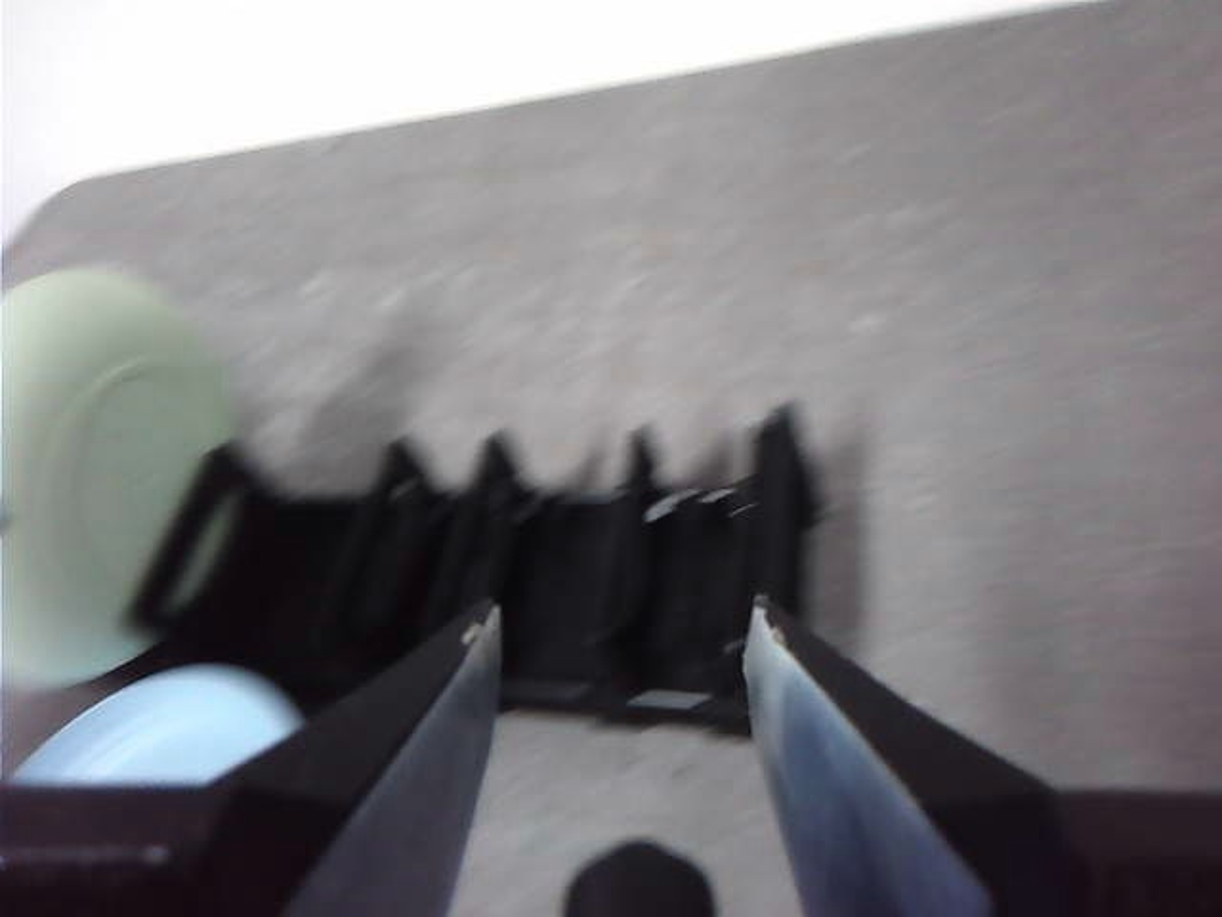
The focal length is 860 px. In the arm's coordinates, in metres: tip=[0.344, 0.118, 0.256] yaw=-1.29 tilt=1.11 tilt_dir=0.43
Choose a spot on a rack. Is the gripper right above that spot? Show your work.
Rack: at (571, 575)
Going straight down, the gripper lands: below the image
Offset right in the image: about -0.091 m
Offset up in the image: about 0.162 m
Image right, in the arm's axes = (cos(yaw), sin(yaw)) = (cos(-1.29), sin(-1.29)) = (0.277, -0.961)
Image up, in the arm's axes = (-sin(yaw), cos(yaw)) = (0.961, 0.277)
Move = offset right * image right + offset up * image up = -0.091 * (0.277, -0.961) + 0.162 * (0.961, 0.277) = (0.130, 0.132) m
Goal = tip + move = (0.344, 0.118) + (0.130, 0.132) = (0.474, 0.250) m
Distance to move = sqrt(0.130^2 + 0.132^2) = 0.185 m
Lined up (within 0.02 m)? 0.185 >= 0.02, so no
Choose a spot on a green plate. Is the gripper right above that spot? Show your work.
Green plate: at (88, 470)
Going straight down, the gripper lands: below the image
Offset right in the image: about -0.292 m
Offset up in the image: about 0.189 m
Image right, in the arm's axes = (cos(yaw), sin(yaw)) = (cos(-1.29), sin(-1.29)) = (0.277, -0.961)
Image up, in the arm's axes = (-sin(yaw), cos(yaw)) = (0.961, 0.277)
Move = offset right * image right + offset up * image up = -0.292 * (0.277, -0.961) + 0.189 * (0.961, 0.277) = (0.101, 0.333) m
Goal = tip + move = (0.344, 0.118) + (0.101, 0.333) = (0.445, 0.451) m
Distance to move = sqrt(0.101^2 + 0.333^2) = 0.348 m
Lined up (within 0.02 m)? 0.348 >= 0.02, so no
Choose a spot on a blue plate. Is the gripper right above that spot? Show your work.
Blue plate: at (153, 726)
Going straight down, the gripper lands: below the image
Offset right in the image: about -0.316 m
Offset up in the image: about 0.116 m
Image right, in the arm's axes = (cos(yaw), sin(yaw)) = (cos(-1.29), sin(-1.29)) = (0.277, -0.961)
Image up, in the arm's axes = (-sin(yaw), cos(yaw)) = (0.961, 0.277)
Move = offset right * image right + offset up * image up = -0.316 * (0.277, -0.961) + 0.116 * (0.961, 0.277) = (0.024, 0.336) m
Goal = tip + move = (0.344, 0.118) + (0.024, 0.336) = (0.368, 0.454) m
Distance to move = sqrt(0.024^2 + 0.336^2) = 0.337 m
Lined up (within 0.02 m)? 0.337 >= 0.02, so no
